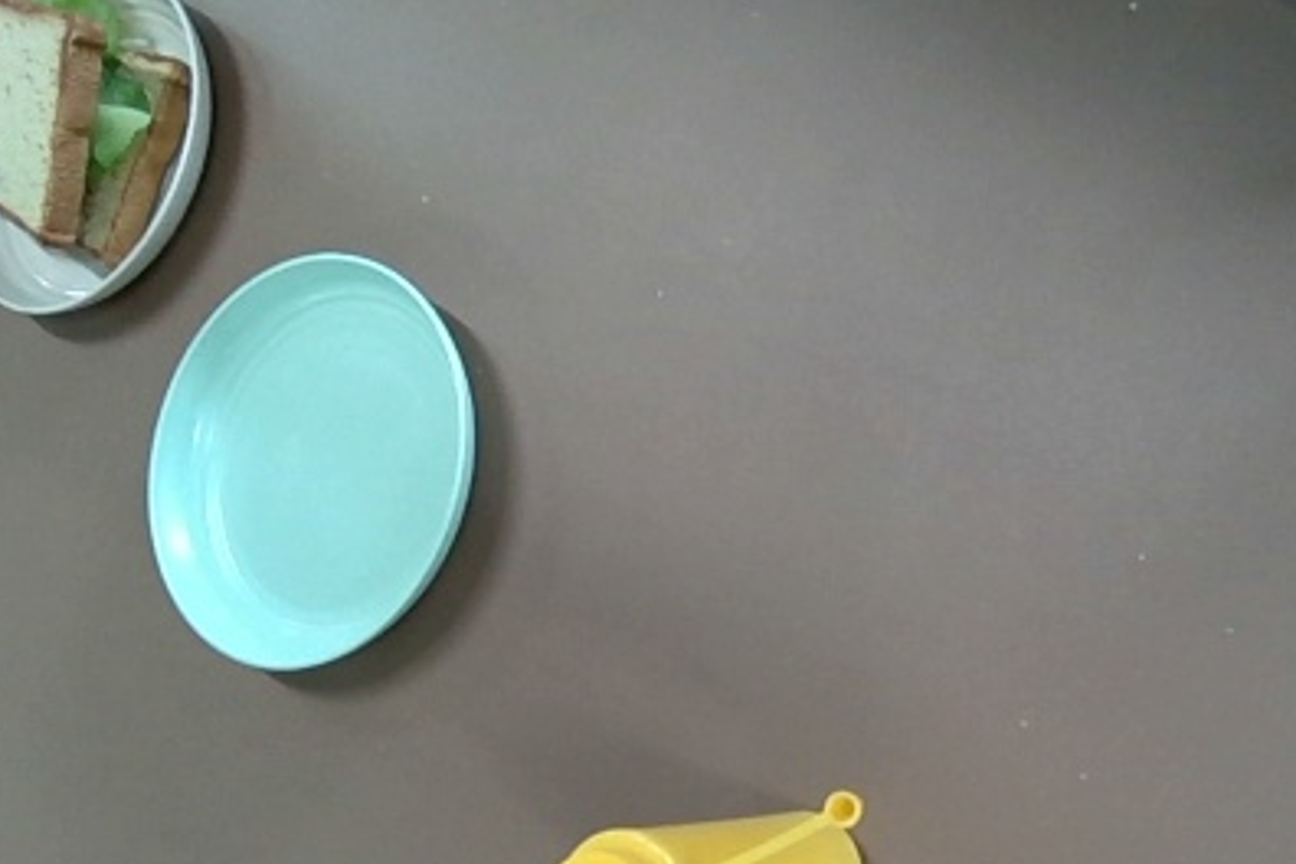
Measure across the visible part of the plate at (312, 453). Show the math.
Actual size ≈ 19.9 cm
Opposite edges: (245, 663), (379, 262)
Size in pixels = √((379 - 245)² + (663 - 262)²) = 423 px
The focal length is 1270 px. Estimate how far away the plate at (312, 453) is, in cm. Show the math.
Distance from the camera = focal length · actual size / size in pixels = 1270 · 19.9 / 423 = 59.7 cm
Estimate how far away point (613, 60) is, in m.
0.573
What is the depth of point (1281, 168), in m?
0.447
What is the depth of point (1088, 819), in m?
0.449
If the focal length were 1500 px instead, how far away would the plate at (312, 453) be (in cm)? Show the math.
Distance from the camera = focal length · actual size / size in pixels = 1500 · 19.9 / 423 = 70.6 cm
